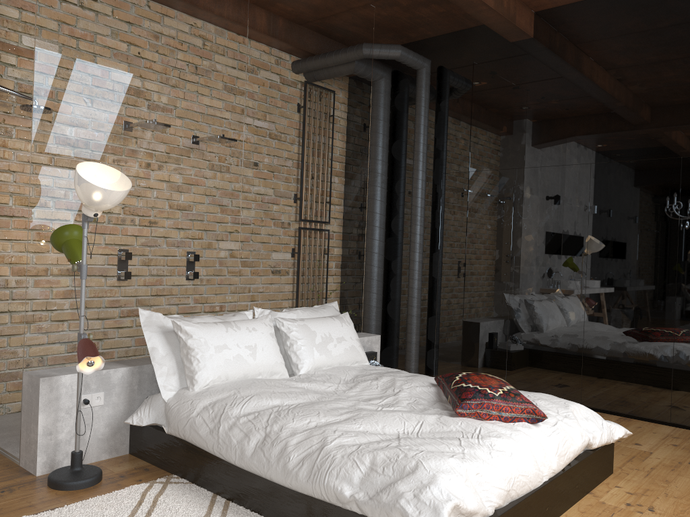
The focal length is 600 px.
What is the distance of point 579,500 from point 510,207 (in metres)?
2.92

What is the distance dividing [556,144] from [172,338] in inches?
140

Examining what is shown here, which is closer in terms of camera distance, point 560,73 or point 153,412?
point 153,412

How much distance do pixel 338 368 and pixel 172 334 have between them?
1119mm

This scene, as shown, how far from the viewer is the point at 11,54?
401 centimetres

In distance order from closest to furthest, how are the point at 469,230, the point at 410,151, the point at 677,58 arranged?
the point at 677,58
the point at 469,230
the point at 410,151

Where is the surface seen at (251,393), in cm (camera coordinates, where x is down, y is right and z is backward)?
(71, -50, -316)

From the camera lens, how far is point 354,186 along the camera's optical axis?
16.8 feet

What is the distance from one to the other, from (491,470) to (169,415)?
5.49 ft

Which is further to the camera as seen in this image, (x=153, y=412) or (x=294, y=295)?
(x=294, y=295)

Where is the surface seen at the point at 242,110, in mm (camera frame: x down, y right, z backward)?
(-1032, -717, -4170)

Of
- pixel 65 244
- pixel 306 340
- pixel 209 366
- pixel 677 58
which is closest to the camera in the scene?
pixel 65 244

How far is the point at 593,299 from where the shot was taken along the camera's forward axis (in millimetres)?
4851

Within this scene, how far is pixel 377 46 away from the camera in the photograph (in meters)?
5.36

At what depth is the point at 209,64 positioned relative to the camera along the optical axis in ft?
13.0

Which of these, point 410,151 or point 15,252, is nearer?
point 15,252

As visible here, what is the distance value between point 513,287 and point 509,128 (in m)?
1.42

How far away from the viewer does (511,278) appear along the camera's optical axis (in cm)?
532

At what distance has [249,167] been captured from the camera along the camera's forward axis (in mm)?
4238

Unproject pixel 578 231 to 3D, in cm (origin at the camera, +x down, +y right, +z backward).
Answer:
(-22, 193, -494)

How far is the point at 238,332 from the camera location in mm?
3515

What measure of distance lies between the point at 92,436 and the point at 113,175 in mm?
1406

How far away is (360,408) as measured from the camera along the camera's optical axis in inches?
119
